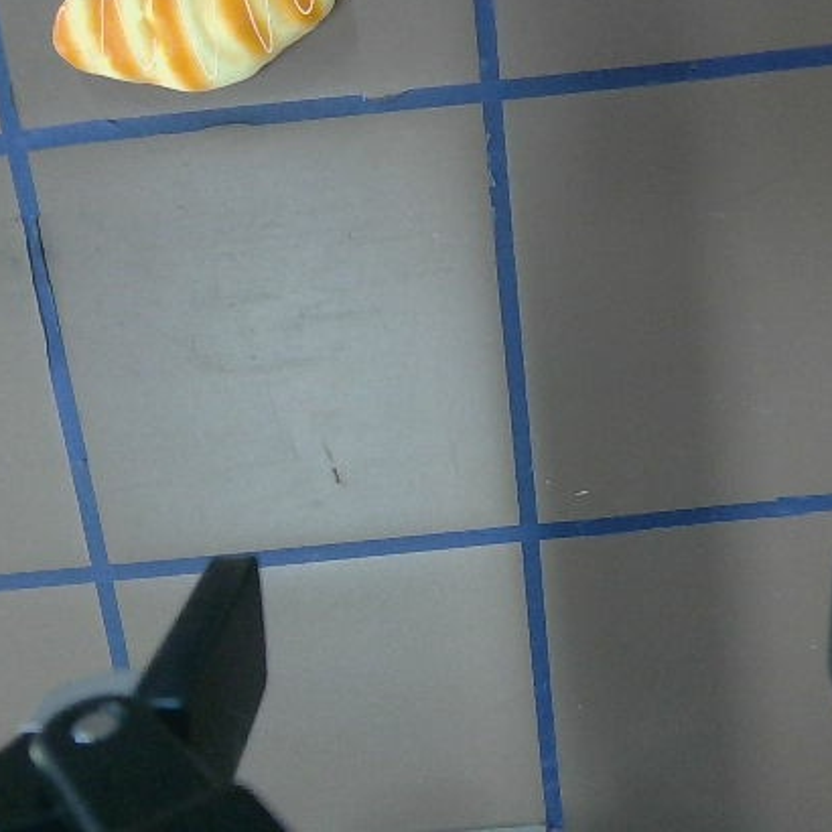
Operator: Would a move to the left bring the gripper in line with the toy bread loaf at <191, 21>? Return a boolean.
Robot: true
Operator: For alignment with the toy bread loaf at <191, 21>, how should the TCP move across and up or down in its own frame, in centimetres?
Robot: left by 15 centimetres / up by 12 centimetres
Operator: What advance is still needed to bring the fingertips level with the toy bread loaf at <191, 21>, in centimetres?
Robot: about 29 centimetres
